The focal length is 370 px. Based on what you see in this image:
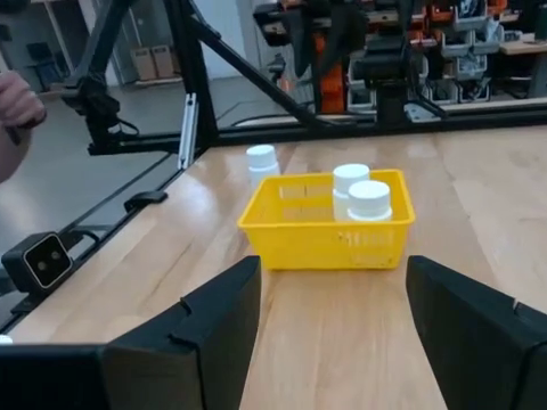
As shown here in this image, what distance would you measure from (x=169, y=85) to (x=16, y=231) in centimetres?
326.8

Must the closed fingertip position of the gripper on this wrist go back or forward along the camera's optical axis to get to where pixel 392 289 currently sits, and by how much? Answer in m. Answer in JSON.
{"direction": "forward", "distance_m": 0.201}

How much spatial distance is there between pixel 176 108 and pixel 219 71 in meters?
1.13

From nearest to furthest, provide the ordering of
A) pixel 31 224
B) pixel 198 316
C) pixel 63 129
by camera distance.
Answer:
pixel 198 316
pixel 31 224
pixel 63 129

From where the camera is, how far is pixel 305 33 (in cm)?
44.0

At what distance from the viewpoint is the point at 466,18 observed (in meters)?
1.79

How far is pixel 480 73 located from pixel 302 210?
197.3 cm

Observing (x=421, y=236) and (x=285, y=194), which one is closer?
(x=421, y=236)

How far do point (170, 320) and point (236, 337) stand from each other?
0.02 meters

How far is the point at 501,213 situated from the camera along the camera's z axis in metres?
0.38

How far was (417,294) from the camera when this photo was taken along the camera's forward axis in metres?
0.10

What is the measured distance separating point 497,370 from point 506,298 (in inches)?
0.64

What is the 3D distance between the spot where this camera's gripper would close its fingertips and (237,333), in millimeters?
39

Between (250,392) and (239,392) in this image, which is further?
(250,392)

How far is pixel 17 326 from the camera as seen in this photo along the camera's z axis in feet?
1.15

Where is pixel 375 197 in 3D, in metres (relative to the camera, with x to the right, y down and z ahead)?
(0.087, -0.006, 0.311)

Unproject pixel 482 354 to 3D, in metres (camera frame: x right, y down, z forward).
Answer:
(0.039, 0.028, 0.066)

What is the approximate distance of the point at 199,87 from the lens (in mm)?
707

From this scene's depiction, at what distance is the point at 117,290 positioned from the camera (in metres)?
0.37

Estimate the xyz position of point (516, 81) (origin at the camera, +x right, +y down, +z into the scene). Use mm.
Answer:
(1592, -809, 2304)

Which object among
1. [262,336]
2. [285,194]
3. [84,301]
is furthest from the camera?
[285,194]

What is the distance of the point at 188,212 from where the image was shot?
1.664 ft

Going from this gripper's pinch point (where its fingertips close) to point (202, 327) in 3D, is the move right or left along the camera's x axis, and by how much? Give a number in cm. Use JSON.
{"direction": "left", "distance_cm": 3.0}

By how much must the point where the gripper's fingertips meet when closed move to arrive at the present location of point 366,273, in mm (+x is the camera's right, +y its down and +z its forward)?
(68, 44, 225)

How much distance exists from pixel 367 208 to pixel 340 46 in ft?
0.71

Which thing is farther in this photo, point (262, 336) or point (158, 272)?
point (158, 272)

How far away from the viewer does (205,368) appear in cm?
6.3
